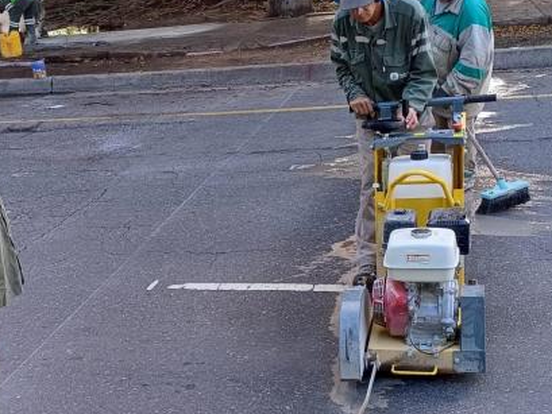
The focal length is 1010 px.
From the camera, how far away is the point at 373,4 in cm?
523

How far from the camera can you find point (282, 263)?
6.44m

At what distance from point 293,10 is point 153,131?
7790 millimetres

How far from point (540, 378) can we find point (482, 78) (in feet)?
8.07

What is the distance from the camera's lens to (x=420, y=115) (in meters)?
5.53

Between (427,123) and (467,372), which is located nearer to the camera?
(467,372)

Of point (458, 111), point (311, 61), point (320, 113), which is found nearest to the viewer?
point (458, 111)

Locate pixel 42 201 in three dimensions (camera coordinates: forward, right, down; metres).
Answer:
(8.30, -1.95, -0.04)

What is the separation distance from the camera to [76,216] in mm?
7802

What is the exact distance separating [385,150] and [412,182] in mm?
610

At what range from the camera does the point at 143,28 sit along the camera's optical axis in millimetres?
19263

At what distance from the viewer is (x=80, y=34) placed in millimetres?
19411

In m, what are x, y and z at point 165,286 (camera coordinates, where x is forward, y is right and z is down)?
(6.15, -0.68, 0.49)

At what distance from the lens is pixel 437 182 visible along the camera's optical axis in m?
4.81

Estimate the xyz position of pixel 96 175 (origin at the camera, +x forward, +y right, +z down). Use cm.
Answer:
(903, -163, -28)

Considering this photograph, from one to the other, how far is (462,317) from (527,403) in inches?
18.0

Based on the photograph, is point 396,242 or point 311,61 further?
point 311,61

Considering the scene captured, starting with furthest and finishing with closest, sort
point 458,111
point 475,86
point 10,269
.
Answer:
1. point 475,86
2. point 458,111
3. point 10,269

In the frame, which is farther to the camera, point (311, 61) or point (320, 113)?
point (311, 61)

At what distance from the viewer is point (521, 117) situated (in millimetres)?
9912

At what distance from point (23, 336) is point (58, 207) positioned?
8.85 ft

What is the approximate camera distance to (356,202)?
760cm

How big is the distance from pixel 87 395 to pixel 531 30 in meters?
11.2
